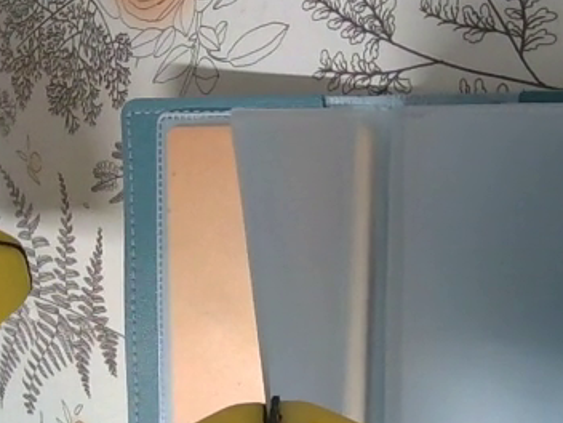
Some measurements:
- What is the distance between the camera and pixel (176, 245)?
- 16.2cm
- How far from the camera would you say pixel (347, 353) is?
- 14.1cm
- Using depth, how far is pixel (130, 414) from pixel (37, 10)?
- 14.1cm
